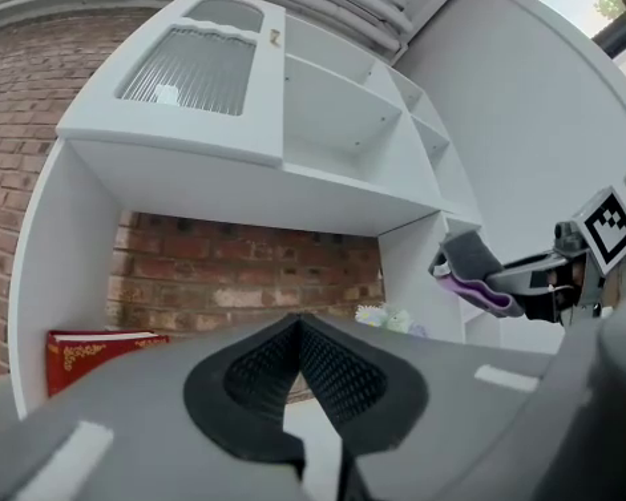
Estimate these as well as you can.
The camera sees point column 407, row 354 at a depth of 7.0 centimeters.
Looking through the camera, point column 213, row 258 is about 47.0 centimeters away.
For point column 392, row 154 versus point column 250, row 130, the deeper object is point column 392, row 154.
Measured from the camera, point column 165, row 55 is 18.1 centimeters away.
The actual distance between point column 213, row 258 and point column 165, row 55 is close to 44.0 centimeters.
